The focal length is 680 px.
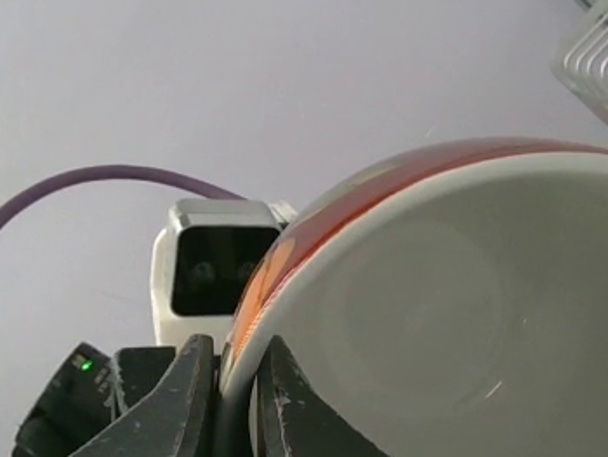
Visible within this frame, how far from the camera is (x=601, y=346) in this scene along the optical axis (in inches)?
6.94

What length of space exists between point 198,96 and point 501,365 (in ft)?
1.936

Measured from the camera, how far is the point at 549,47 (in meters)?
0.784

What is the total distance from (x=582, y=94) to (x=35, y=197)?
1.762 feet

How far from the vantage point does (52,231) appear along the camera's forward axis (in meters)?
0.711

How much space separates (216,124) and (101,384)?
0.466m

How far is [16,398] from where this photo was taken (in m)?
0.712

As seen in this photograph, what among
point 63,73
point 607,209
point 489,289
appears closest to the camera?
point 607,209

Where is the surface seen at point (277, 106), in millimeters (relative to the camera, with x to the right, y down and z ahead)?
(-30, -131, 740)

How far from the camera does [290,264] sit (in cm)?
12.8

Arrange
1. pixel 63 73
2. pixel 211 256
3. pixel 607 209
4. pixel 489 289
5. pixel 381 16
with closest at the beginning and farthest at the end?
1. pixel 607 209
2. pixel 489 289
3. pixel 211 256
4. pixel 63 73
5. pixel 381 16

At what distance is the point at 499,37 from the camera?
77.5 centimetres

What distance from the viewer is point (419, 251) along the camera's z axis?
18.1cm

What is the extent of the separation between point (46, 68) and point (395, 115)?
0.377m

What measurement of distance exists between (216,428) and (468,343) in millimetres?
97

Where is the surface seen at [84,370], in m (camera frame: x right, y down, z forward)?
(-0.100, 0.065, 0.302)

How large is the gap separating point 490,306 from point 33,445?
21.5cm

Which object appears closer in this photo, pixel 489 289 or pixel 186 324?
pixel 489 289

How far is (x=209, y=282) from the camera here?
0.262 m

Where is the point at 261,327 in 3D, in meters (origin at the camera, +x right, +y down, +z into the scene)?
(-0.008, 0.018, 0.120)

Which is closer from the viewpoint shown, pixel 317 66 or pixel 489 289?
pixel 489 289

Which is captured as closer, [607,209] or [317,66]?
[607,209]

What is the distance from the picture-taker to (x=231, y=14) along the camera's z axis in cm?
73.0
